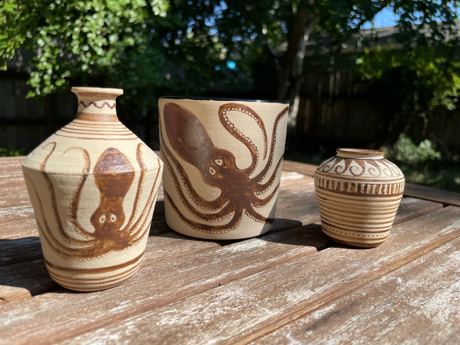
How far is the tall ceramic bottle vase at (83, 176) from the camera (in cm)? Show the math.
Endpoints: (92, 87), (92, 290)
Real span ≈ 10.7 cm
Span in the image = 290 − 87 = 203 px
Focal length ≈ 370 px
Distance from the camera = focal length × real span / span in the image = 370 × 10.7 / 203 = 19.5 cm
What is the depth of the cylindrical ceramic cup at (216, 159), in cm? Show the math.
Endpoints: (221, 98), (221, 239)
Real span ≈ 10.5 cm
Span in the image = 239 − 98 = 141 px
Distance from the camera = focal length × real span / span in the image = 370 × 10.5 / 141 = 27.6 cm
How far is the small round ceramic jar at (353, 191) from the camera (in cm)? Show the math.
Endpoints: (359, 148), (359, 246)
Real span ≈ 7.2 cm
Span in the image = 246 − 148 = 98 px
Distance from the camera = focal length × real span / span in the image = 370 × 7.2 / 98 = 27.2 cm
